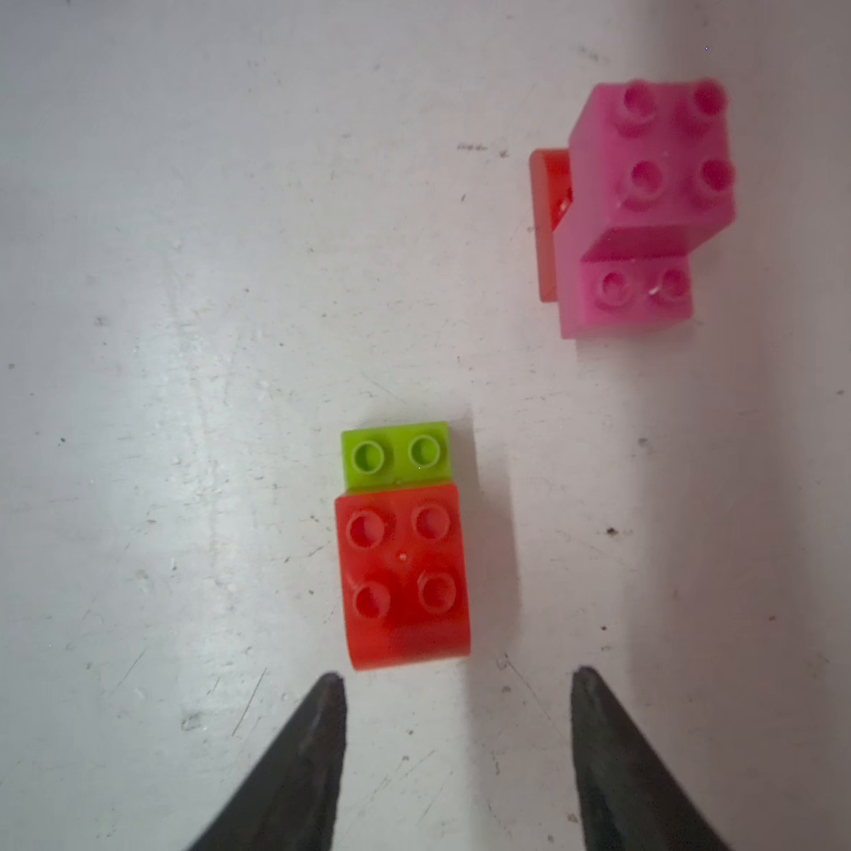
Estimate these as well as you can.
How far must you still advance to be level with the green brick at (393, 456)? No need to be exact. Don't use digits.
Two inches.
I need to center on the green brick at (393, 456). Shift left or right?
Left.
